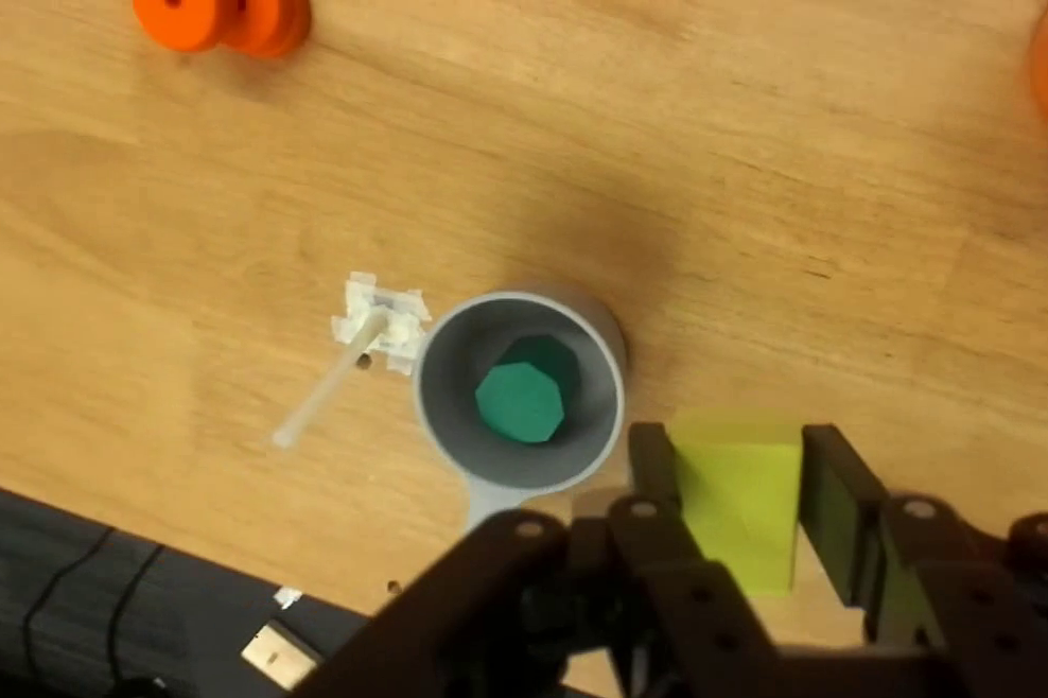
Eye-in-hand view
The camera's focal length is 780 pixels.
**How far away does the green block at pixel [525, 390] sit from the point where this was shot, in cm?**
32.3cm

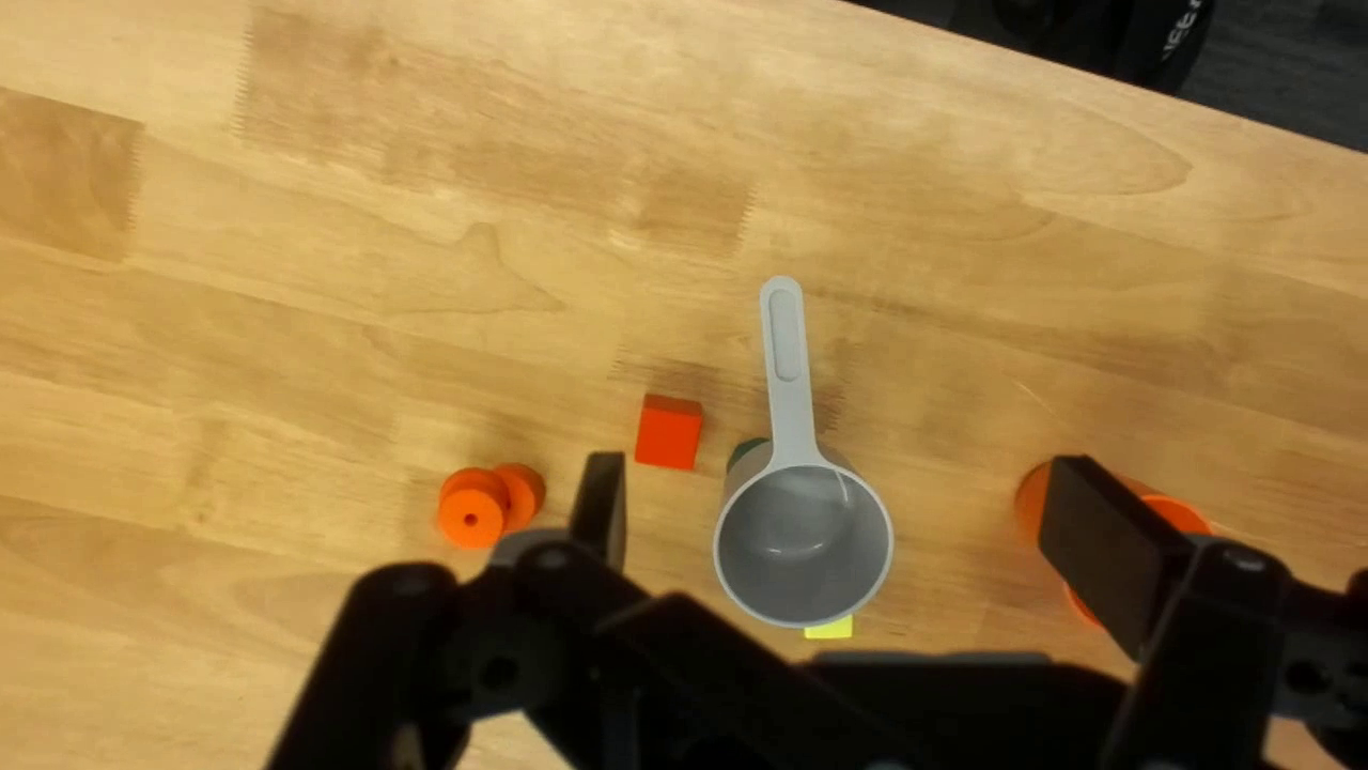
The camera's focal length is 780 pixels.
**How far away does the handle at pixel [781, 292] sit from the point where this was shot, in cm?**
34.3cm

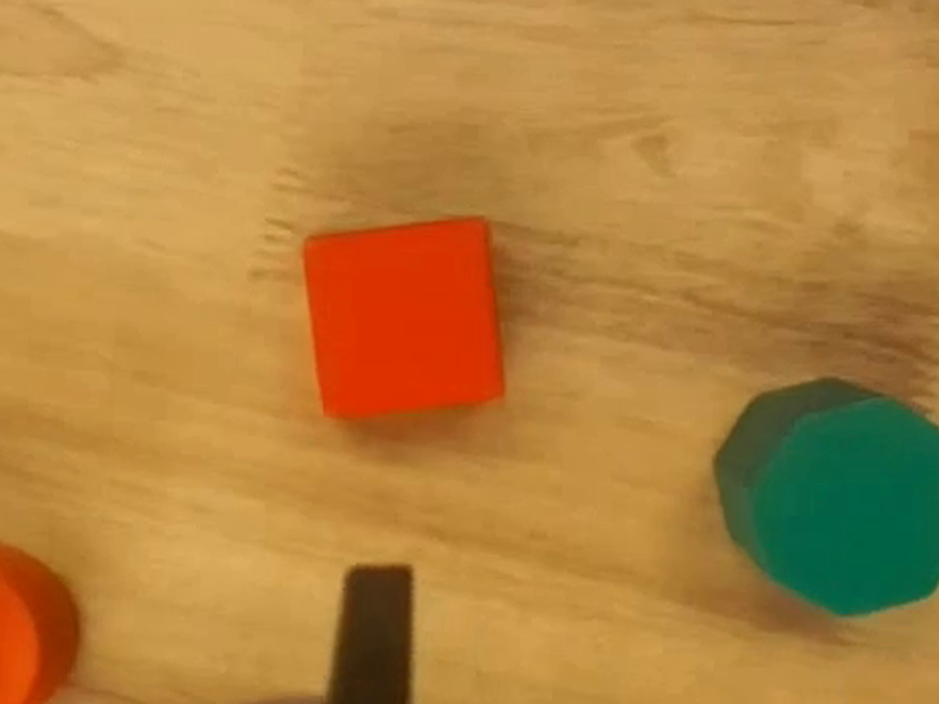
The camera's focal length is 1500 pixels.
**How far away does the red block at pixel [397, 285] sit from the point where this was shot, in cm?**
26.2cm

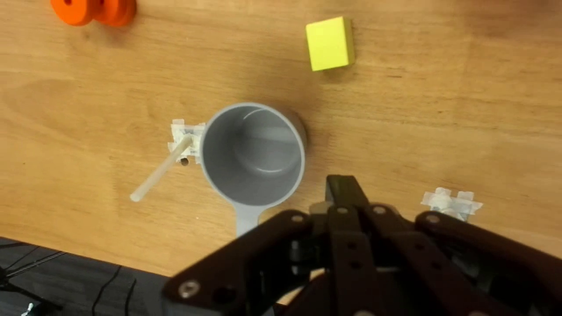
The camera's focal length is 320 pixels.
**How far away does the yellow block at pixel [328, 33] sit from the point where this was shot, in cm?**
23.7cm

